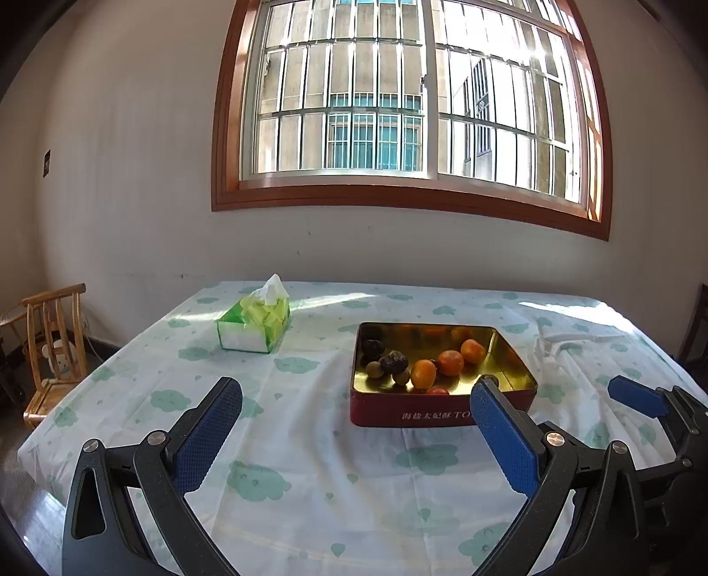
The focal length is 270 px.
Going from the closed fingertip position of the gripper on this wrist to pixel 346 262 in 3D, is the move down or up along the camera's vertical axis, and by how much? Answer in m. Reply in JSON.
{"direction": "up", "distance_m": 0.155}

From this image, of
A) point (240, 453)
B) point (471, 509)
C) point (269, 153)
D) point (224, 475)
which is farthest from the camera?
point (269, 153)

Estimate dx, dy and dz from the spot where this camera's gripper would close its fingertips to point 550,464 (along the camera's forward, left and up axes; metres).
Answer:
(-0.079, -0.055, -0.011)

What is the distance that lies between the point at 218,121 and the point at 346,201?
56.6 cm

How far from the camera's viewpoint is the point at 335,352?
17.36 inches

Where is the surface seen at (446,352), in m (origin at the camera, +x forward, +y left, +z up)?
(0.387, -0.135, -0.078)

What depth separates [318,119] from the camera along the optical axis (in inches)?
35.90

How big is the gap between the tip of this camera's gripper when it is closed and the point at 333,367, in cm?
28.0

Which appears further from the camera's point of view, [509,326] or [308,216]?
[308,216]

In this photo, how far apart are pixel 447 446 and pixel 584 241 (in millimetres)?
999

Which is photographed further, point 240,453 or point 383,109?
point 383,109

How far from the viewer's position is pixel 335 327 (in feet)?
1.732

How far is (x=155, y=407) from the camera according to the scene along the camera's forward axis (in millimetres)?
274

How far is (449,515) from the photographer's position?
17.8cm

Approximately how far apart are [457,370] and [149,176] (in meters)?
1.267

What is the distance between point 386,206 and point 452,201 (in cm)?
20.6

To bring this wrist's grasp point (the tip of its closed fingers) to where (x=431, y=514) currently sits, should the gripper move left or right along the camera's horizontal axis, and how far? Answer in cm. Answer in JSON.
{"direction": "right", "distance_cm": 6.8}

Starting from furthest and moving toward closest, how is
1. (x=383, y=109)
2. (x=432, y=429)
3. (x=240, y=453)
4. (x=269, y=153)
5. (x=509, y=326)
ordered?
(x=269, y=153)
(x=383, y=109)
(x=509, y=326)
(x=432, y=429)
(x=240, y=453)

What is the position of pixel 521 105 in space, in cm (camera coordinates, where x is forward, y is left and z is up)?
(78.5, -71.8, 84.2)

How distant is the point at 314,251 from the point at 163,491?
2.823ft

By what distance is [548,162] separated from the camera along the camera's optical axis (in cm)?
85.9

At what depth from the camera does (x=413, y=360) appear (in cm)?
42.1

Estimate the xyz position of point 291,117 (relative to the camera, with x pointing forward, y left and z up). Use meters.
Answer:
(0.913, 0.262, 0.748)

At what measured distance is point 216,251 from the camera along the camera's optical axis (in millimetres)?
902

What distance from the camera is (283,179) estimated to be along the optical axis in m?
0.865

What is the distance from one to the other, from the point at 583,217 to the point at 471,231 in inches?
19.52

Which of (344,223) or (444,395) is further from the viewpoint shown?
(344,223)
